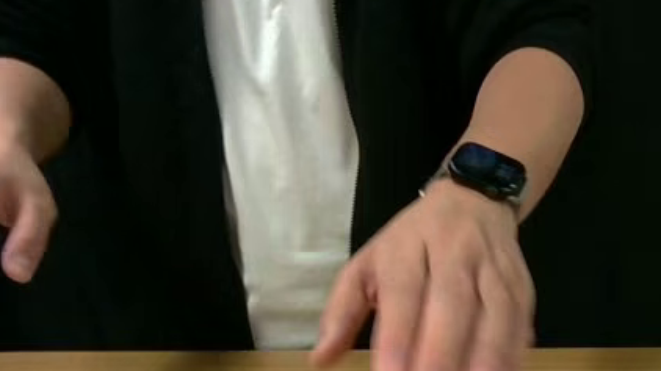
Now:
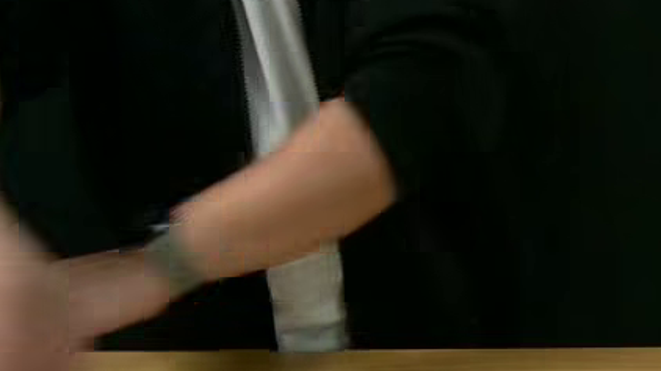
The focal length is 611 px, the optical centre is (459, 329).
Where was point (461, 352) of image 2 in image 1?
hidden
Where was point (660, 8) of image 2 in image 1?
[660, 8]
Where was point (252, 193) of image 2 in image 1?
moved
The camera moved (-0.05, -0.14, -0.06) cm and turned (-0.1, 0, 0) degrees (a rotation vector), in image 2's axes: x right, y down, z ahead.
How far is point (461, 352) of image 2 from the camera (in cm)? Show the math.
In image 1: hidden, so can't triangulate
Depth: about 63.8 cm
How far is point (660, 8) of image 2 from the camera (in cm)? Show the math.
In image 1: (660, 8)
Lens distortion: small
Corrected for the turn = (660, 8) rotated by (0.1, 0, 0) degrees = (660, 7)
Parallax in y = 7 - 8 = -1 px, too small to triangulate
Depth: about 68.2 cm
